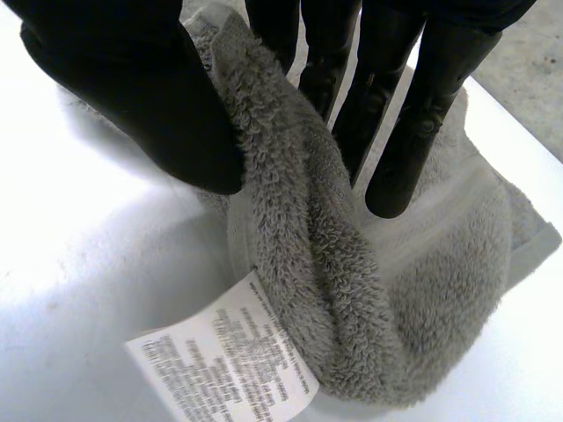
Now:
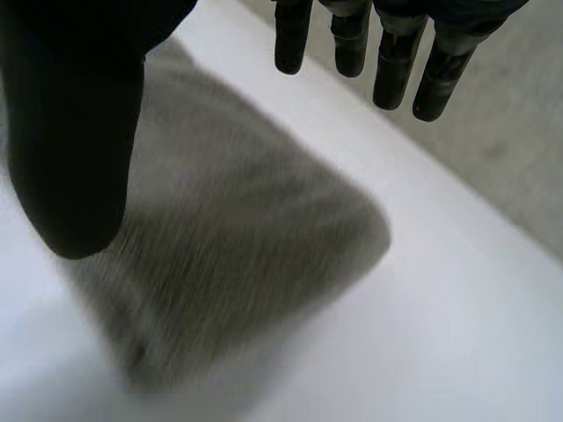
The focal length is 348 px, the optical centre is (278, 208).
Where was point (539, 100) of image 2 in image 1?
out of view
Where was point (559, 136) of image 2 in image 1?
out of view
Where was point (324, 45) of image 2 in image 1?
out of view
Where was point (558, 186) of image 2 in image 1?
out of view
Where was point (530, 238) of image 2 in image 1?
out of view
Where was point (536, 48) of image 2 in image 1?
out of view
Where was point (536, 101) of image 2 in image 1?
out of view
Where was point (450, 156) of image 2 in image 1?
[491, 72]
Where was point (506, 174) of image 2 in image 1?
[555, 92]
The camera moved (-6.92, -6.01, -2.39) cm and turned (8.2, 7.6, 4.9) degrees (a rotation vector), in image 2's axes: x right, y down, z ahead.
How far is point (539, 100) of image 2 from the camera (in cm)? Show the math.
In image 1: out of view, so can't triangulate
Depth by eye ≈ 51.3 cm
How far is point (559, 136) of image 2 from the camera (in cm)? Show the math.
In image 1: out of view, so can't triangulate
Depth by eye ≈ 50.8 cm
